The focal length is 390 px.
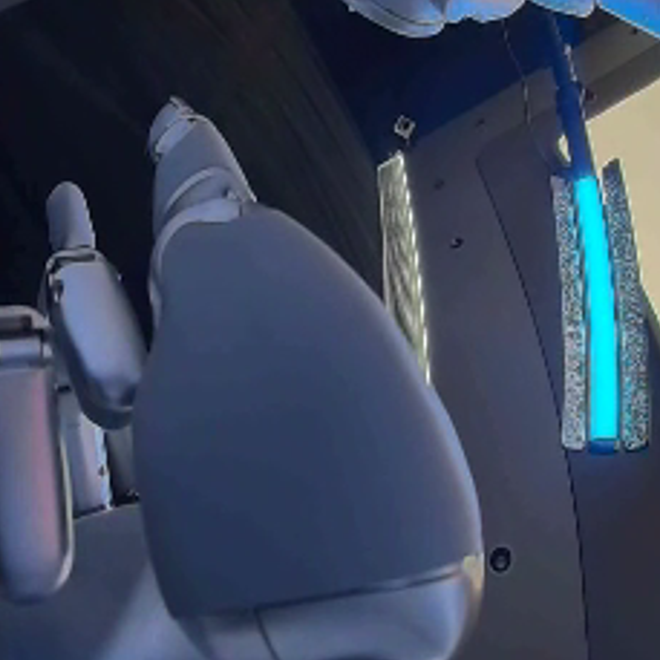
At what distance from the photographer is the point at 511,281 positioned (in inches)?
73.00

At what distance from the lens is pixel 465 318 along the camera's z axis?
185.6 centimetres

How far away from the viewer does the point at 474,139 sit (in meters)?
2.41

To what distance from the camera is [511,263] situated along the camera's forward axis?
6.227 feet

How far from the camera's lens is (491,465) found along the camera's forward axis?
151.1 centimetres

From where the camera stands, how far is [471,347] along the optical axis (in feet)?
5.83

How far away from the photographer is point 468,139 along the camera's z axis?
2425 mm

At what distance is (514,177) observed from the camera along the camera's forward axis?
2.14 meters
